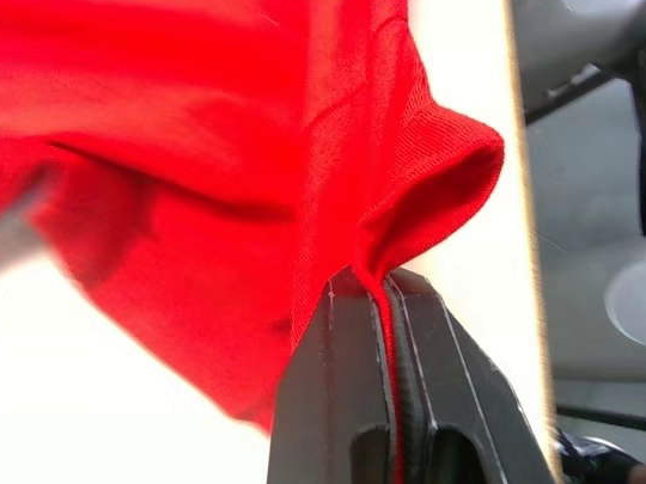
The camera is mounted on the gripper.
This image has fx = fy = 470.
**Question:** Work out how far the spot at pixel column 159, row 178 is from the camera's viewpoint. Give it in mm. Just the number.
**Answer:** 144

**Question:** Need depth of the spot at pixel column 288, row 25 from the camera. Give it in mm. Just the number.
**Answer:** 159

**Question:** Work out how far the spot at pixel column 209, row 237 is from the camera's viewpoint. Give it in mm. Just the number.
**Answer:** 144

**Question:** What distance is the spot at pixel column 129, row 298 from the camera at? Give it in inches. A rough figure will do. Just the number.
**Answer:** 5

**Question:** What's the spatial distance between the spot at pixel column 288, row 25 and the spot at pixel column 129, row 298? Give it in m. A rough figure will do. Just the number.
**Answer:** 0.10

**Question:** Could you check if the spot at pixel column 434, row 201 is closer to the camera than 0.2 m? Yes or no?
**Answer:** yes

